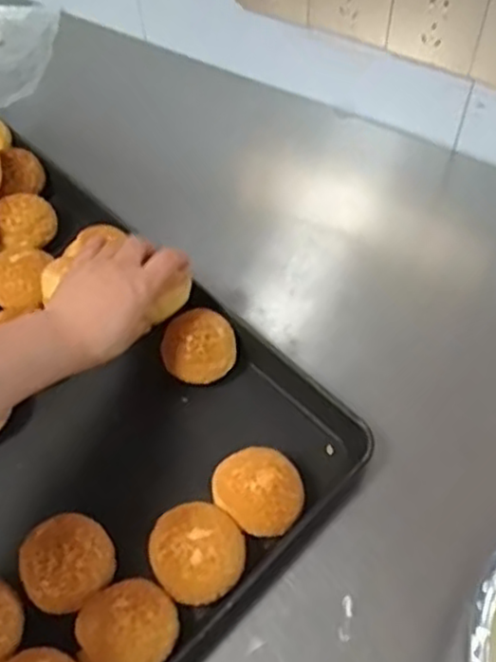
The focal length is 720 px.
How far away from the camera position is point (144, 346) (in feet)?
1.974

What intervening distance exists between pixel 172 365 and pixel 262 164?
0.446 m

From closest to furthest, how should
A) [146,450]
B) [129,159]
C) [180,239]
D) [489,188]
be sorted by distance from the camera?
[146,450], [489,188], [129,159], [180,239]

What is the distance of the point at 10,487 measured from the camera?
0.568m

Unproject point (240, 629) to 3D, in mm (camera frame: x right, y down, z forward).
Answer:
(-5, 205, 509)

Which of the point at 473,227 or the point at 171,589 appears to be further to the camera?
the point at 473,227

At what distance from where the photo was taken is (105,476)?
586mm

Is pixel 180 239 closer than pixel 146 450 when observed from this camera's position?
No

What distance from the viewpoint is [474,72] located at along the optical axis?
64.8 centimetres

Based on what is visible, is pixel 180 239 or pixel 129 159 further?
pixel 180 239

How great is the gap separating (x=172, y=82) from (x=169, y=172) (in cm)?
11.9

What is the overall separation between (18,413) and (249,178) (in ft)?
1.616

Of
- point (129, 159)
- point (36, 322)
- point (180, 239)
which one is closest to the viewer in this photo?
point (36, 322)

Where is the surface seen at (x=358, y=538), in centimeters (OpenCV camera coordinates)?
(8.1, 15.0, 53.2)

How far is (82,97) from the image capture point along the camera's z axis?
78.9cm

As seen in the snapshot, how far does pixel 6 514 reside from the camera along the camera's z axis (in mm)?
563

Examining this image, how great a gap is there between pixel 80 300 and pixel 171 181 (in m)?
0.445

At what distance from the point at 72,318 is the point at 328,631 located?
0.276 metres

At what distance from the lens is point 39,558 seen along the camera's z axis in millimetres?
486

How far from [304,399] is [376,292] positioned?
1.227 feet

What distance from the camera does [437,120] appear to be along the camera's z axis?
2.339 ft

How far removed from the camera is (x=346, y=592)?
0.517 metres

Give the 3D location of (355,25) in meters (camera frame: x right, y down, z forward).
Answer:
(0.102, -0.292, 0.667)
